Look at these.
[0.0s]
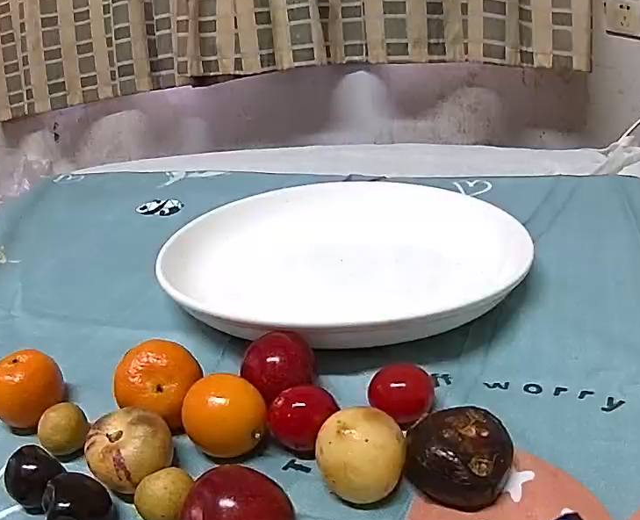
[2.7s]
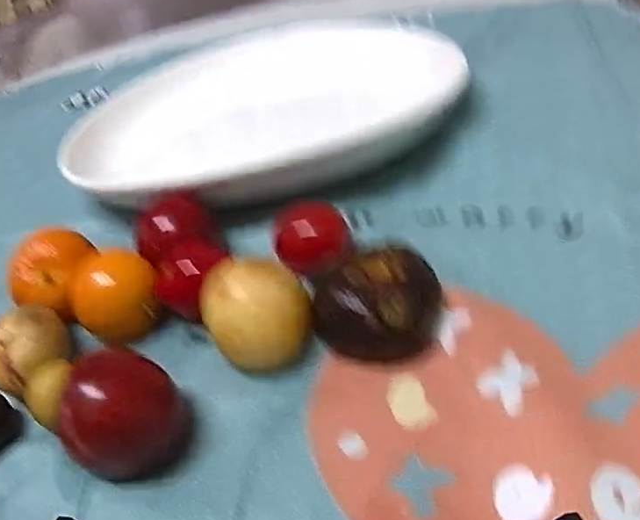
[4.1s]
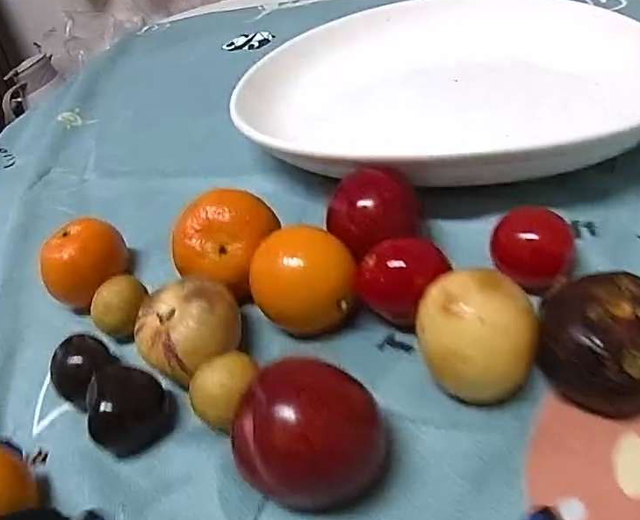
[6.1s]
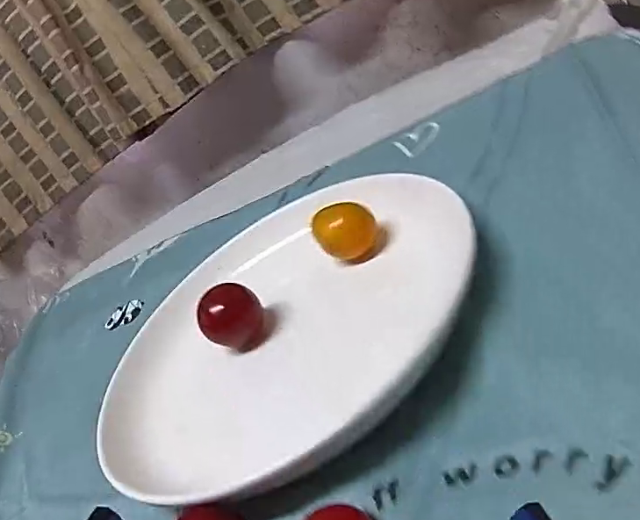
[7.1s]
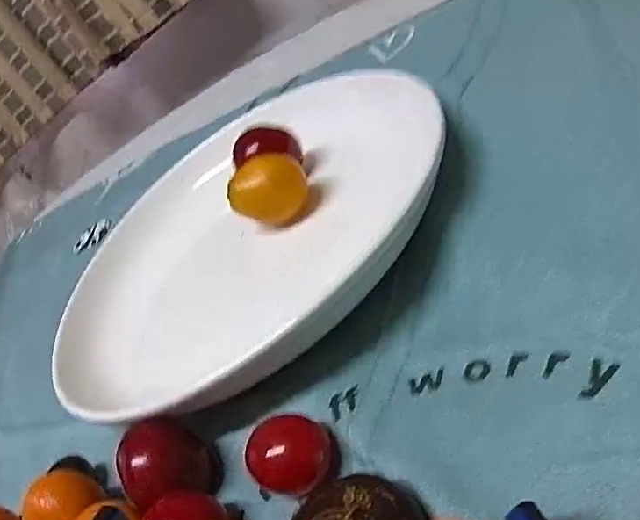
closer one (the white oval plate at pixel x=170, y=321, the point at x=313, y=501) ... the point at x=313, y=501
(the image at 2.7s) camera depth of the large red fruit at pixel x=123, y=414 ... 5.5 inches
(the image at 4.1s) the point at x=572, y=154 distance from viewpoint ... 7.5 inches
